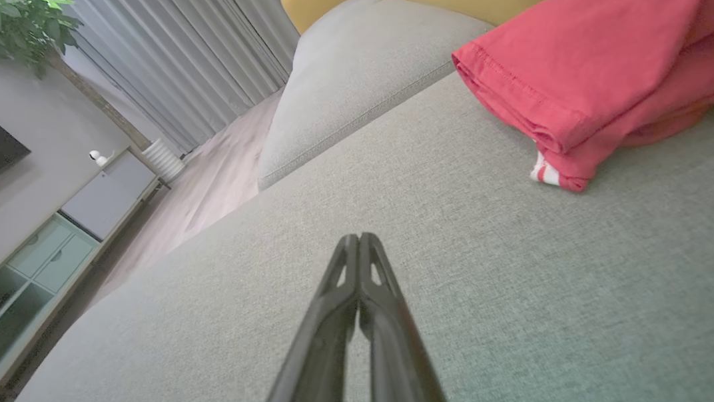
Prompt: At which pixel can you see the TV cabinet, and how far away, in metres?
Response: (42, 251), 1.80 metres

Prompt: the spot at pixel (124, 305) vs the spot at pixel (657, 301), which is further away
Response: The spot at pixel (124, 305).

